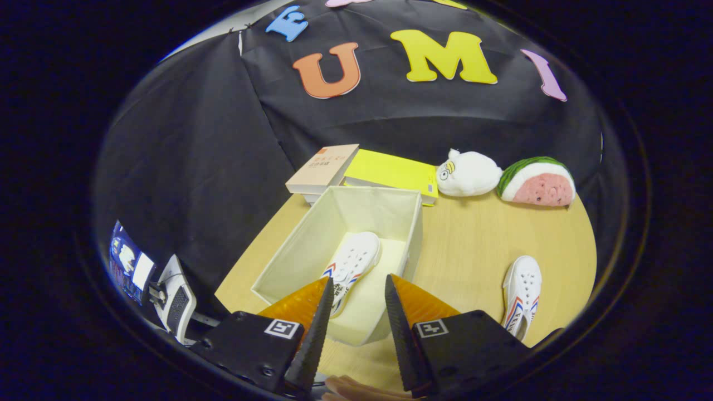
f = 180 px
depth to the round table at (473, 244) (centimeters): 34
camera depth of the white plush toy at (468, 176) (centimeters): 40
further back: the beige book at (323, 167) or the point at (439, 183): beige book at (323, 167)
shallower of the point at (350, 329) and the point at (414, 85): point at (350, 329)
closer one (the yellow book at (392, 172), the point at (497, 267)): point at (497, 267)
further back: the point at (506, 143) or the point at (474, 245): point at (506, 143)
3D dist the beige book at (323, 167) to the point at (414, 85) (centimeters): 50
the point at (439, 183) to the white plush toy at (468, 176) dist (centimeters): 9
